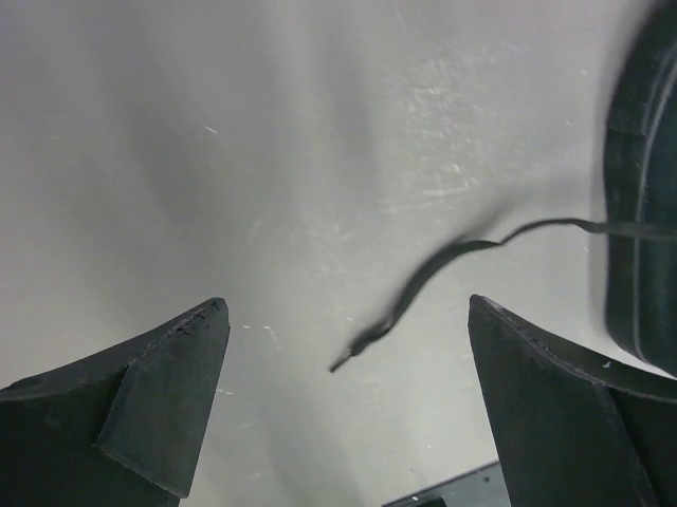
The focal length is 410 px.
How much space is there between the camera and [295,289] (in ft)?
0.802

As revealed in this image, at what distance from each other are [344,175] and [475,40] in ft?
0.320

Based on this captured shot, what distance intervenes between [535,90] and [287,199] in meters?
0.152

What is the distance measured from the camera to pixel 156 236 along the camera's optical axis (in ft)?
0.711

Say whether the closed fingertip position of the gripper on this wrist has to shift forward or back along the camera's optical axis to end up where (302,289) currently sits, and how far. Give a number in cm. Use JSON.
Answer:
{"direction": "forward", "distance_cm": 9.6}

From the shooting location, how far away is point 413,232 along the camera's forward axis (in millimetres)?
246

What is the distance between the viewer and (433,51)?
0.211m

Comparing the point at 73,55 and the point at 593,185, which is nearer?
the point at 73,55

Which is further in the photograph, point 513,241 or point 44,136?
point 513,241

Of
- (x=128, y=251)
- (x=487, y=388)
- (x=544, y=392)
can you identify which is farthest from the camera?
(x=128, y=251)

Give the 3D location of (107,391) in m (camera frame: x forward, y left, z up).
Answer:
(0.076, 0.044, -0.025)

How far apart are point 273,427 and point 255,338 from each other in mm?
71

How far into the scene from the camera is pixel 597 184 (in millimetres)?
260

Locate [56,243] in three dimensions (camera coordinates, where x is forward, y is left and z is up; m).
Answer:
(0.208, 0.146, 0.005)

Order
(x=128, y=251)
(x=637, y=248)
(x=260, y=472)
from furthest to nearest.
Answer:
(x=260, y=472) > (x=637, y=248) > (x=128, y=251)

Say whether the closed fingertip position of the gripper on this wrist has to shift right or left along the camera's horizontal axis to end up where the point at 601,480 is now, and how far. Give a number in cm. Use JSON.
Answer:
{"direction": "right", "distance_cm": 4.4}

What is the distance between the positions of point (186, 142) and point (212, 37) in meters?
0.050

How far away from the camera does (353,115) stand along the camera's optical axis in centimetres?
21.5

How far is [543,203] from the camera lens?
25.7 cm

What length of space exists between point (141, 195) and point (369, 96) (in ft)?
0.417

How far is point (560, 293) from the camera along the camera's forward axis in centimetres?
28.6

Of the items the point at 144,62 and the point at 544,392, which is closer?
the point at 544,392

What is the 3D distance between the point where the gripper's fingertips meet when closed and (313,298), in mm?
102

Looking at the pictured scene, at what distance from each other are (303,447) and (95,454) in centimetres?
24.0

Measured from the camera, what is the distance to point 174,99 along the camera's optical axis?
0.195m

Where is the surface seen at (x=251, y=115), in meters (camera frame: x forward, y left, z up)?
(0.205, 0.046, 0.069)

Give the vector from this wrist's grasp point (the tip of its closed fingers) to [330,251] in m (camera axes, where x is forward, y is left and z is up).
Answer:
(0.091, 0.009, 0.020)
